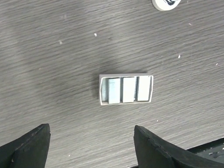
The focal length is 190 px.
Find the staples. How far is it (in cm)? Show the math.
Pixel: (126, 89)
Edges: (99, 90), (152, 88)
Span in pixels = sqrt((152 - 99)^2 + (90 - 88)^2) = 53 px
Actual span ≈ 5.7 cm
Distance = focal length * actual span / span in pixels = 190 * 5.7 / 53 = 20.4 cm
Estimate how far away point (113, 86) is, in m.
0.191
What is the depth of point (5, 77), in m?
0.185
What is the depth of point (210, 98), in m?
0.231
